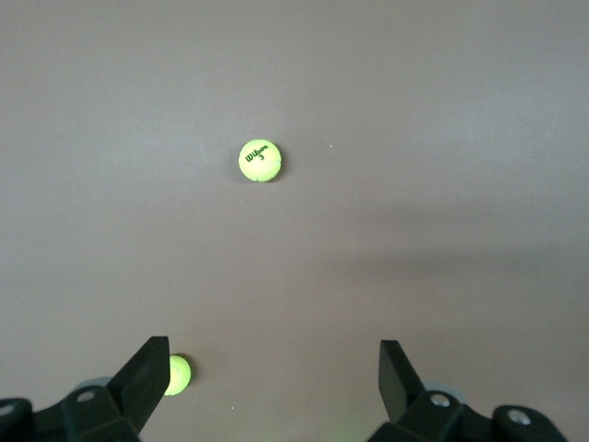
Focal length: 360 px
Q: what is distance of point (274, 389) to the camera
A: 68.0 cm.
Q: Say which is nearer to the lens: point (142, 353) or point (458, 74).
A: The nearer one is point (142, 353).
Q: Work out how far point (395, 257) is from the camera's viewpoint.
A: About 63.9 cm from the camera.
